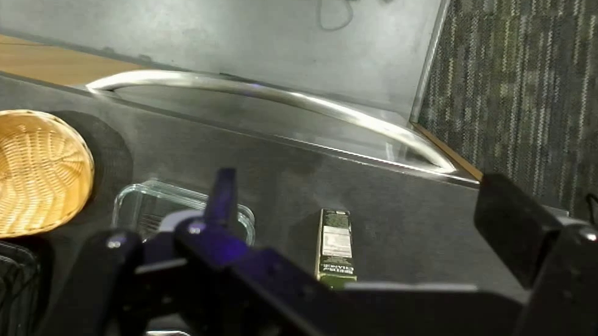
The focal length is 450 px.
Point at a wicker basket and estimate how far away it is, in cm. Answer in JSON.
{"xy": [13, 173], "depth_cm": 62.2}
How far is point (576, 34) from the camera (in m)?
1.342
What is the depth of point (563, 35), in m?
1.346
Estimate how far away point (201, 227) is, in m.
0.115
